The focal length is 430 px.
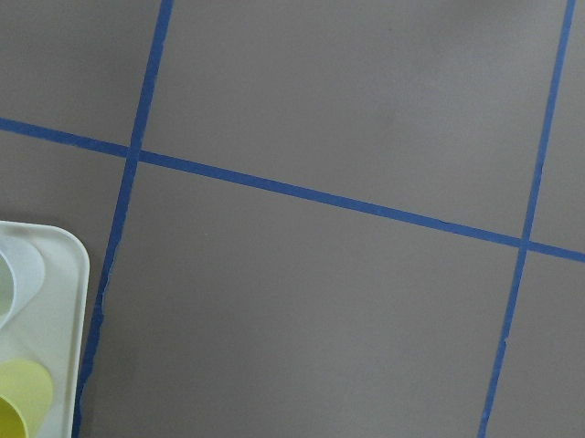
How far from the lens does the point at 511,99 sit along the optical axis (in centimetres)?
44.1

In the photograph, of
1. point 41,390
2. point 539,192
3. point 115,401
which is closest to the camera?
point 41,390

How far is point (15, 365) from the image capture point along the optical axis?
1.112ft

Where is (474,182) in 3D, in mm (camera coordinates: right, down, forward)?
(186, -41, 436)

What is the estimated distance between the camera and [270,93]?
15.45 inches

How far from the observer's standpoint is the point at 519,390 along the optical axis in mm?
455

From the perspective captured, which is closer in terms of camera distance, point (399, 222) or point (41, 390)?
point (41, 390)

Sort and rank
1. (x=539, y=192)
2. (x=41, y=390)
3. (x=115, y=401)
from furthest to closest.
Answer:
1. (x=539, y=192)
2. (x=115, y=401)
3. (x=41, y=390)

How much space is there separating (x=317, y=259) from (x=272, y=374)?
0.117m

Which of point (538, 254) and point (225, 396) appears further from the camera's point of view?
point (538, 254)

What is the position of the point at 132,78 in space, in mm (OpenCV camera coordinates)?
(-139, -124, 369)

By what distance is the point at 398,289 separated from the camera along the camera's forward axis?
0.424 metres

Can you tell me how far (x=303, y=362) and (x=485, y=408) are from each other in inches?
8.14

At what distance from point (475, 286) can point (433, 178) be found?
12.2 centimetres

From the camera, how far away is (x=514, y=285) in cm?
44.9

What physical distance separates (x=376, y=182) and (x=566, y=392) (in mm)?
322

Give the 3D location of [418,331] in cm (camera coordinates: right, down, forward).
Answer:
(12.6, 11.2, 43.0)

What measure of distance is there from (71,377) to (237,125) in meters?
0.261

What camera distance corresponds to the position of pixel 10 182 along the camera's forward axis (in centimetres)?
35.4

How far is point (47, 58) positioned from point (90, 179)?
0.347 ft

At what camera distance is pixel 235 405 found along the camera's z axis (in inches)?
15.60

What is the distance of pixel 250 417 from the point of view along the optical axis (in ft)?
1.310
